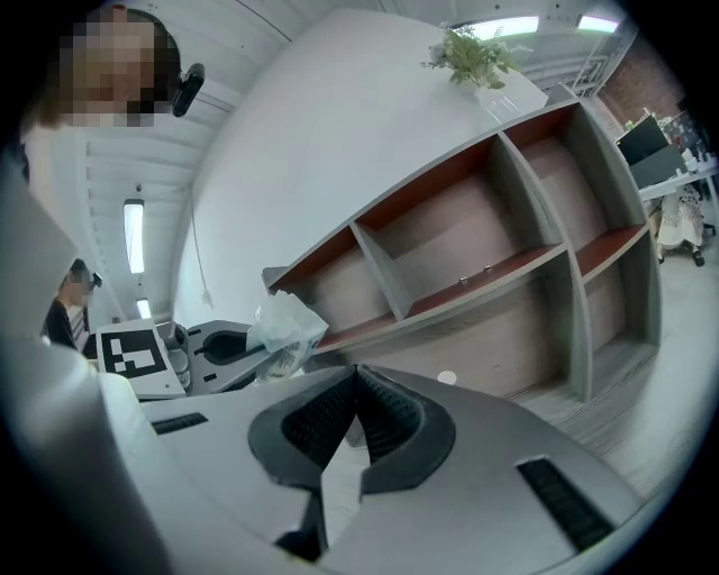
[request] Where in the image do you see the shelf, and how far from the camera (in m)?
[reply] 472,237, 0.330 metres
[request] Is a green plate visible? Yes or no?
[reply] no
[request] Which of the two, the point at 260,251 or the point at 299,297, is further from the camera? Tell me briefly.
[reply] The point at 260,251 is farther.
[request] How far off is the point at 451,283 from whoever took this picture (m)? Tell me briefly.
[reply] The depth is 0.363 metres.
